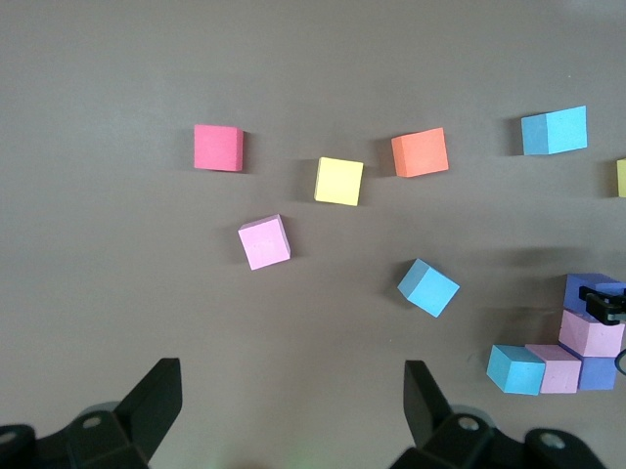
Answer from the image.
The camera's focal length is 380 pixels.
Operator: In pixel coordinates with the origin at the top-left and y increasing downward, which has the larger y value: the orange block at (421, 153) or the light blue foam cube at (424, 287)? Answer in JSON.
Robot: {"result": "the light blue foam cube"}
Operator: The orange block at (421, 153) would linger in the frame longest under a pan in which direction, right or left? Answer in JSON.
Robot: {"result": "right"}
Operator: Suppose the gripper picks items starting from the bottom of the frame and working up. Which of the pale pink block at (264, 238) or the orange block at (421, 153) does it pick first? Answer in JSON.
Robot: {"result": "the pale pink block"}
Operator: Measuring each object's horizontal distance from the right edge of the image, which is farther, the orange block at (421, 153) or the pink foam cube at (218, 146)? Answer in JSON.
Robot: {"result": "the pink foam cube"}
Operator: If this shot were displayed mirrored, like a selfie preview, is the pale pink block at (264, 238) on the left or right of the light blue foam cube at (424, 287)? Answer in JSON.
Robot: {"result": "right"}
